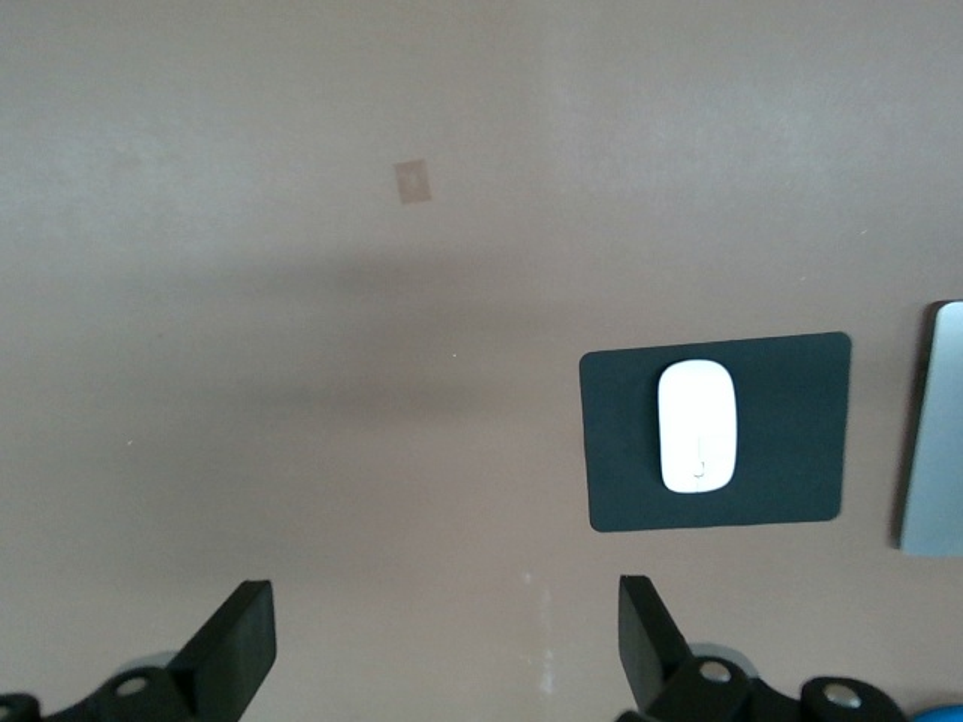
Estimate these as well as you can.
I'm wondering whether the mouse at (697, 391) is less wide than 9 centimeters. Yes
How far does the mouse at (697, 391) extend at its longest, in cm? 11.0
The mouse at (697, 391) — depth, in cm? 44.8
